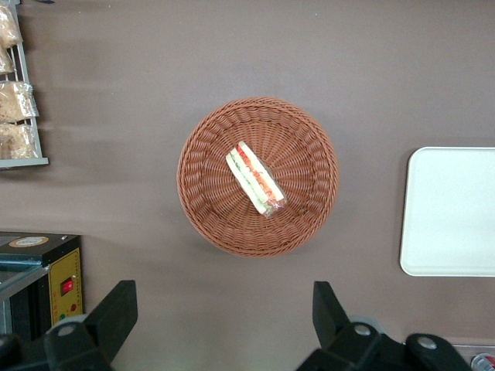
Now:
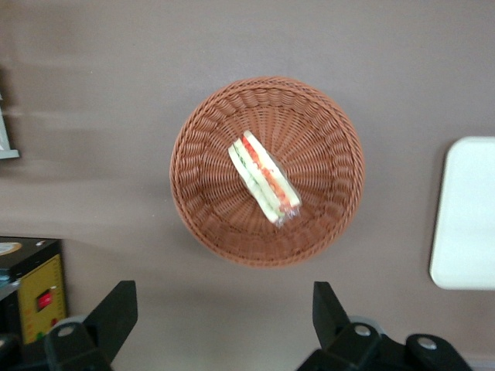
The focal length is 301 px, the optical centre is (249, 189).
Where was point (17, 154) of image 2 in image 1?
[47, 162]
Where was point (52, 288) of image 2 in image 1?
[73, 277]
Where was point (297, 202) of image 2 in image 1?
[282, 197]
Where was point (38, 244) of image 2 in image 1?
[62, 238]
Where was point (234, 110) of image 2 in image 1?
[231, 124]
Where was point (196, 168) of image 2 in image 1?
[198, 173]
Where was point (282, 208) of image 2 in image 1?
[269, 202]
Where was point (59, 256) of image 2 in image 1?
[79, 249]
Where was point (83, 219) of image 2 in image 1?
[101, 217]
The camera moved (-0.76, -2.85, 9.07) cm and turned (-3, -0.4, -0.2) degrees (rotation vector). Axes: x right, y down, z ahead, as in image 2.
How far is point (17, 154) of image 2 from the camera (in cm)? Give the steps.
Match in image 1: (47, 162)
Lens distortion: small
Without the rotation = (47, 162) rotated by (3, 0.4, 0.2) degrees = (49, 145)
Disparity in x = 49 - 17 = 32 px
Pixels from centre = 49 - 249 = -200 px
Depth = (focal length · move right - pixels from centre · move ahead) / disparity = (301 · (-0.76) - (-200) · 9.07) / 32 = (-228.76 - (-1814)) / 32 = 1585.24 / 32 = 49.5 cm
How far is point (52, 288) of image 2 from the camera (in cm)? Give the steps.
Match in image 1: (73, 277)
Lens distortion: small
Without the rotation = (73, 277) rotated by (3, 0.4, 0.2) degrees = (78, 259)
Disparity in y = 259 - 288 = -29 px
Pixels from centre = 259 - 189 = 70 px
Depth = (focal length · move down - pixels from centre · move ahead) / disparity = (301 · (-2.85) - 70 · 9.07) / (-29) = (-857.85 - 634.9) / (-29) = -1492.75 / (-29) = 51.5 cm
